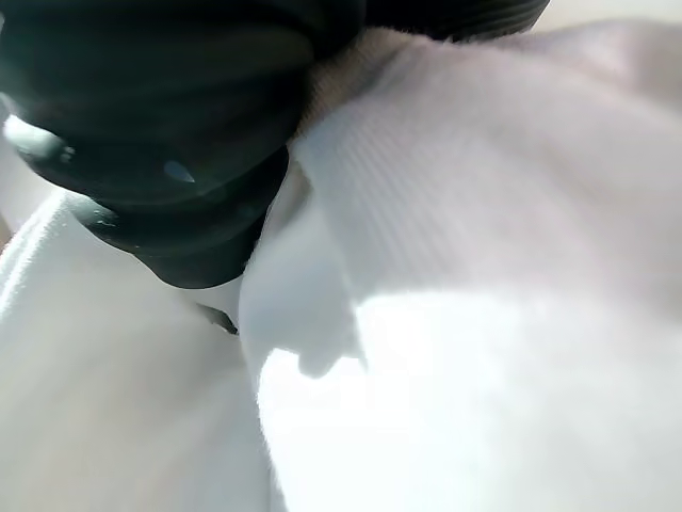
Depth of the spot at (375, 237) from the viewer? [centimeters] Digits only. 5.5
Depth of the spot at (372, 401) from the viewer? [centimeters] Digits only. 5.4
Depth of the spot at (254, 212) from the viewer? [centimeters] Digits only. 6.2
Depth of the spot at (367, 137) from the viewer? [centimeters] Digits only. 6.0
Depth of the spot at (580, 56) from the viewer? [centimeters] Digits only. 5.7
Depth of the spot at (607, 377) from the viewer? [centimeters] Digits only. 4.3
So how far is the spot at (258, 256) from the spot at (375, 237)? [centimeters] Digits only. 2.9
Give me the depth of the spot at (258, 256). [centimeters] Digits only. 7.3
